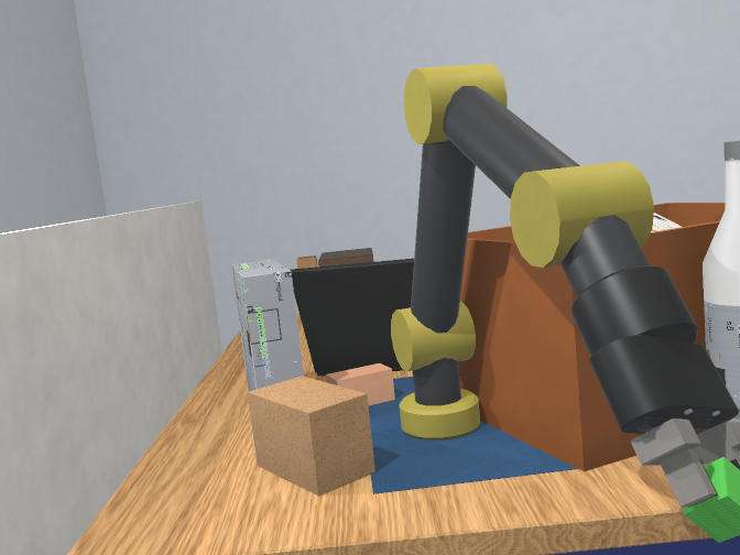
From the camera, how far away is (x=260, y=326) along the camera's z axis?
0.886 meters

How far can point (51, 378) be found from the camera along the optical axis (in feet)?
2.751

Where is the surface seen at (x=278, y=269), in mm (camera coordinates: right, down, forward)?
(-113, -10, 915)

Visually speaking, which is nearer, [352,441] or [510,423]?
[352,441]

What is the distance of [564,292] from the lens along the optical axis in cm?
71.1

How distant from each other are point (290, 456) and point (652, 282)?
42.2 centimetres

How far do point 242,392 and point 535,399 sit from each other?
0.506 metres

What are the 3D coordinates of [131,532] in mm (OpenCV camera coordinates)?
(-223, 239, 694)

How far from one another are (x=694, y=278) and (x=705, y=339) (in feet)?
0.221

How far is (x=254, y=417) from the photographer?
810 mm

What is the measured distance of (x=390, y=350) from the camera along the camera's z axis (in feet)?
3.721

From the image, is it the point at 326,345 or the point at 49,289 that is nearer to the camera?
the point at 49,289

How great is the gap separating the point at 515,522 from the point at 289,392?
0.276 m

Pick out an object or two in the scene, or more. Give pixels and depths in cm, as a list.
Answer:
- box (268, 323): 88.8 cm
- block (728, 503): 43.0 cm

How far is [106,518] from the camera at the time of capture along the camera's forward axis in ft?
2.400

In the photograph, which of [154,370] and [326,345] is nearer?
[326,345]

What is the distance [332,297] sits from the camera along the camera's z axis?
3.536 ft

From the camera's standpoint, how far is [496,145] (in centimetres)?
61.8
